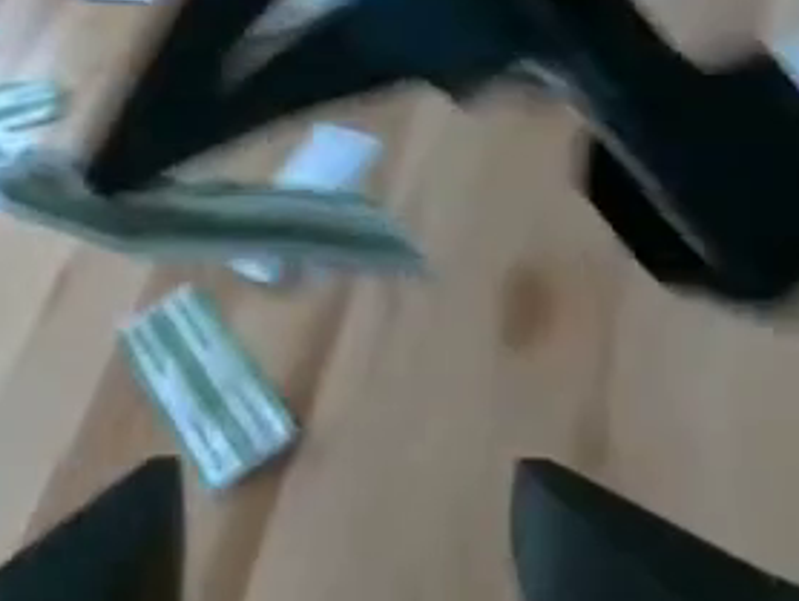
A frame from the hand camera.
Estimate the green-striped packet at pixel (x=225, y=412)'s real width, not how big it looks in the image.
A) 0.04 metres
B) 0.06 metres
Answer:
A
